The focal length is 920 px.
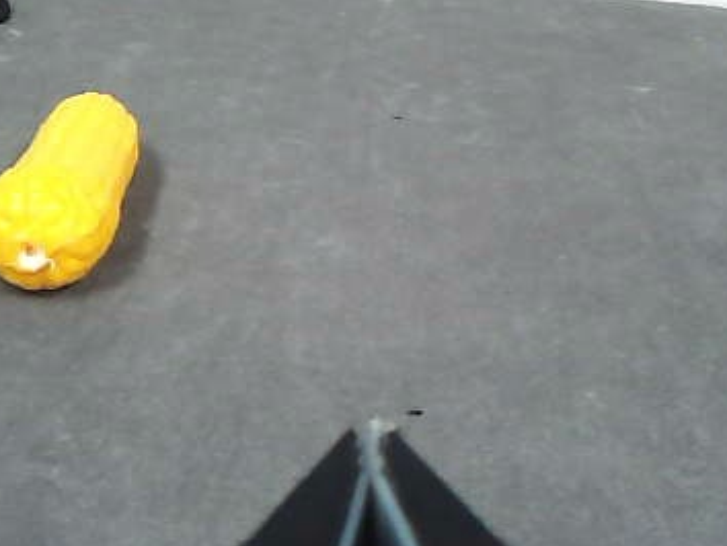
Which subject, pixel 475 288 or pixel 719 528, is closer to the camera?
pixel 719 528

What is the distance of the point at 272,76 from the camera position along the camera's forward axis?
537mm

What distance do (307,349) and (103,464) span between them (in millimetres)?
85

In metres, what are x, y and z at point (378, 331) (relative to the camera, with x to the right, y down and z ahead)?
(0.006, 0.022, 0.346)

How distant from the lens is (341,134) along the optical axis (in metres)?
0.484

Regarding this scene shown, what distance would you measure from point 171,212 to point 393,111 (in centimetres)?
16.6

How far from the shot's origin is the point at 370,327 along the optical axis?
34.8 cm

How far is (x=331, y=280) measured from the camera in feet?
1.218

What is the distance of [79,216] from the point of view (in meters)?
0.329

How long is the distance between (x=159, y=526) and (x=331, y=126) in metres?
0.277

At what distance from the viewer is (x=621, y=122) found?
54.2cm

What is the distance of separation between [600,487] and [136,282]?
0.604 ft

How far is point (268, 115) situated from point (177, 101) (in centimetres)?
4.9

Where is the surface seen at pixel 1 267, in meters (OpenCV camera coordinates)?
(-0.126, -0.002, 0.325)

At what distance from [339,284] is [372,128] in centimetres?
15.2

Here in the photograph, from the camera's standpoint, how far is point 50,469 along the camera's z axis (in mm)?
272

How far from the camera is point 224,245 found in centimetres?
38.4

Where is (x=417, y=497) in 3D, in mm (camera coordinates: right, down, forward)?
(6, 26, 106)

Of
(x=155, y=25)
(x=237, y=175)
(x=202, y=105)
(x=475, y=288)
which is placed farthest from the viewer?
(x=155, y=25)

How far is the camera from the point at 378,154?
1.538 feet

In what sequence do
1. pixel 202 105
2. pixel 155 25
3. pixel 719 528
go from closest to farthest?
pixel 719 528 < pixel 202 105 < pixel 155 25

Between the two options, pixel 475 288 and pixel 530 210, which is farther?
pixel 530 210

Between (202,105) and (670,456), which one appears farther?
(202,105)
